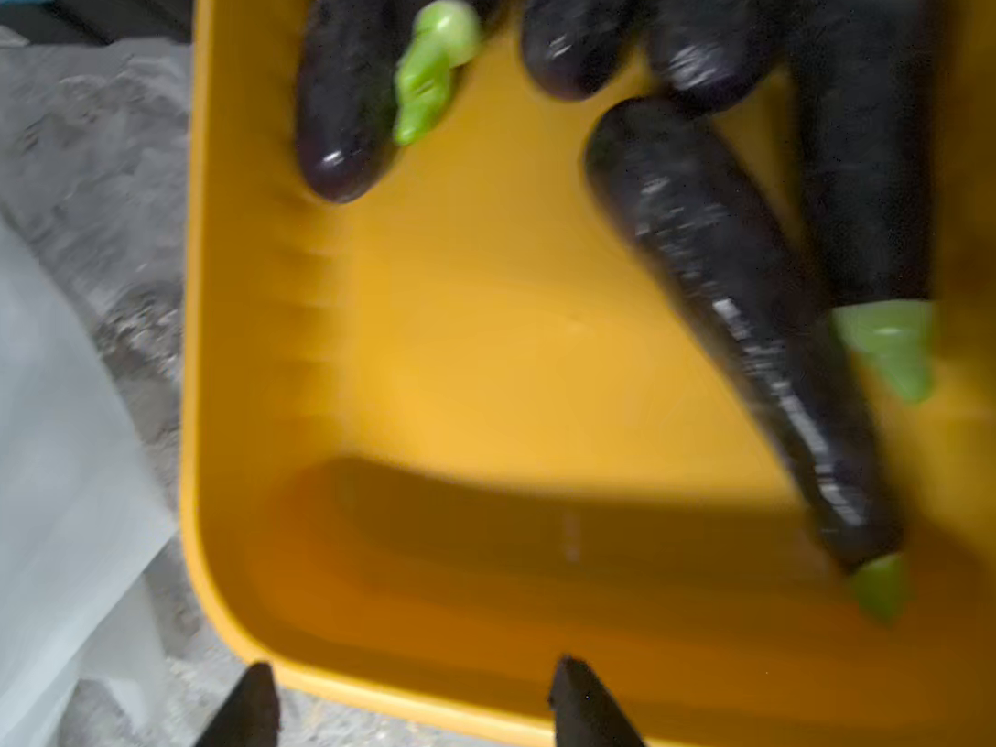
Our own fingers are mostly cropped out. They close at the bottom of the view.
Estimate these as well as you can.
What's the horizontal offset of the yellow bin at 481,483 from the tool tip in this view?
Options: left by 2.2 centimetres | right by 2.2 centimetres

right by 2.2 centimetres

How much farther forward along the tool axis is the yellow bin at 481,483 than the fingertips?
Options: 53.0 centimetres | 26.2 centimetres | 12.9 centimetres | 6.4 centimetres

12.9 centimetres

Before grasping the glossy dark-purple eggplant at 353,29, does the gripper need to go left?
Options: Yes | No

Yes

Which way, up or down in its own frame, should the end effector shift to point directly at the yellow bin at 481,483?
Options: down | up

down

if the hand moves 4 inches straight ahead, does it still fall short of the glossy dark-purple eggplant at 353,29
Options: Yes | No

Yes

